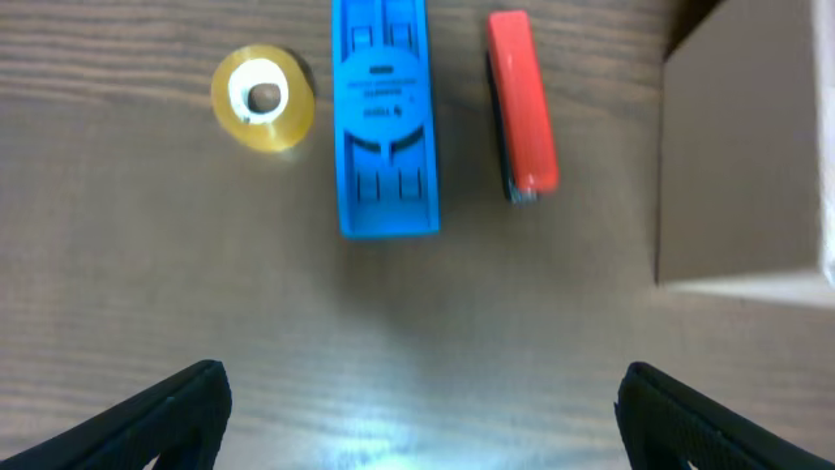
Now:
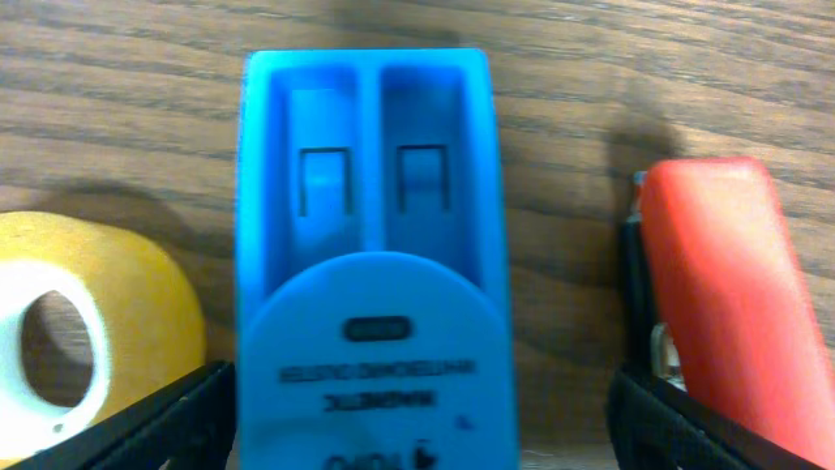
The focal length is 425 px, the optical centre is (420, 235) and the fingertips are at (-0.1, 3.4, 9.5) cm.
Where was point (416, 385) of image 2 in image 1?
[394, 87]
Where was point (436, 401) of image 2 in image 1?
[401, 92]
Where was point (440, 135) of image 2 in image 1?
[407, 19]
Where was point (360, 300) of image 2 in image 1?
[374, 61]
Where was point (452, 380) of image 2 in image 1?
[407, 85]
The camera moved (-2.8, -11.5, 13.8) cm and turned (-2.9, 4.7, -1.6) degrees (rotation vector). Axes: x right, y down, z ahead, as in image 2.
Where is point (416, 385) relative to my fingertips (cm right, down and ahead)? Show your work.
Same point in image 1: (394, 87)
Lens distortion: small
Corrected for the turn = (394, 87) rotated by (2.9, -4.7, 1.6) degrees = (362, 60)
Disparity in y = 60 - 385 = -325 px
Pixels from centre = 60 - 235 = -175 px
Depth = (focal length * move down - pixels from centre * move ahead) / disparity = (425 * (-11.5) - (-175) * 13.8) / (-325) = (-4887.5 - (-2415)) / (-325) = -2472.5 / (-325) = 7.6 cm
Right of the camera = (x - centre x) * depth / focal length = (416 - 420) * 7.6 / 425 = -0.1 cm
Down from the camera = (y - centre y) * depth / focal length = (385 - 235) * 7.6 / 425 = 2.7 cm
Offset = (right, down, depth) - fingertips = (-0.1, 2.7, 7.6) - (-0.1, 3.4, 9.5) = (0.0, -0.7, -1.9) cm
Between the fingers? maybe
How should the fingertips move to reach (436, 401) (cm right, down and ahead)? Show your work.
Same point in image 1: (401, 92)
Lens distortion: small
Corrected for the turn = (401, 92) rotated by (2.9, -4.7, 1.6) degrees = (370, 66)
Disparity in y = 66 - 401 = -335 px
Pixels from centre = 66 - 235 = -169 px
Depth = (focal length * move down - pixels from centre * move ahead) / disparity = (425 * (-11.5) - (-169) * 13.8) / (-335) = (-4887.5 - (-2332.2)) / (-335) = -2555.3 / (-335) = 7.6 cm
Right of the camera = (x - centre x) * depth / focal length = (436 - 420) * 7.6 / 425 = 0.3 cm
Down from the camera = (y - centre y) * depth / focal length = (401 - 235) * 7.6 / 425 = 3.0 cm
Offset = (right, down, depth) - fingertips = (0.3, 3.0, 7.6) - (-0.1, 3.4, 9.5) = (0.4, -0.4, -1.9) cm
Between the fingers? maybe
